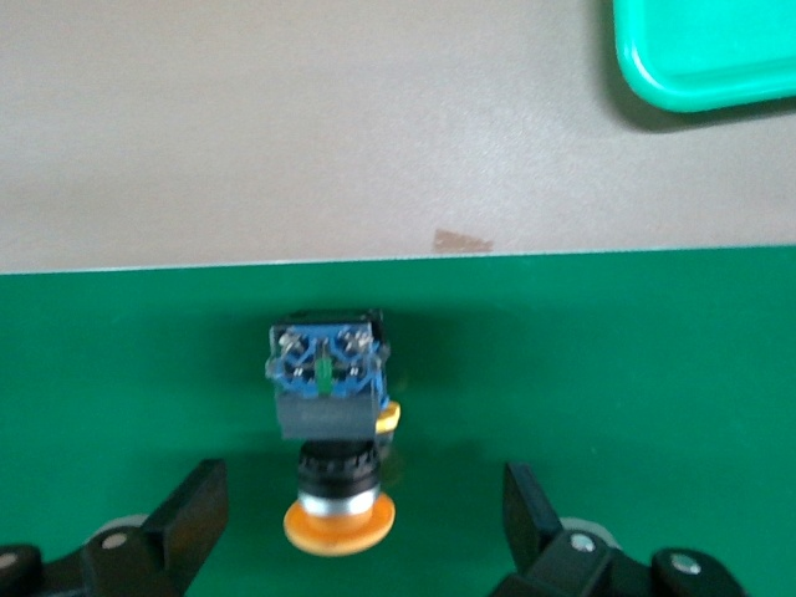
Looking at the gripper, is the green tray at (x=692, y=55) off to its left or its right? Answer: right
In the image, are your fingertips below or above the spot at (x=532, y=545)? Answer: above
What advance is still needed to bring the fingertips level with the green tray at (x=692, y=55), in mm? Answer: 73
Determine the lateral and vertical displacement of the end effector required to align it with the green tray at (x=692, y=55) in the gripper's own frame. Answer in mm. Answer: right: 145 and up: 165
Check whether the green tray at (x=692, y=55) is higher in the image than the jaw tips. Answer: yes
